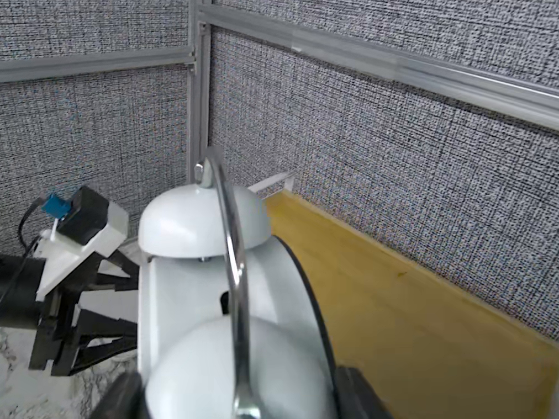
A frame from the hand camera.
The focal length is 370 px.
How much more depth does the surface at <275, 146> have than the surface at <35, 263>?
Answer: 48.2 centimeters.
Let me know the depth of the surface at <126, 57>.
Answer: It's 70.7 centimeters away.
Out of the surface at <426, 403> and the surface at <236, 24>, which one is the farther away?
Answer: The surface at <236, 24> lies farther out.
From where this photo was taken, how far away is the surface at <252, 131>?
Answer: About 82.0 centimeters.
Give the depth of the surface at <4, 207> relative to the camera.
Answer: Looks like 69.3 centimeters.
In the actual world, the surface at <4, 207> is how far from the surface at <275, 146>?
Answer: My estimate is 56.8 centimeters.
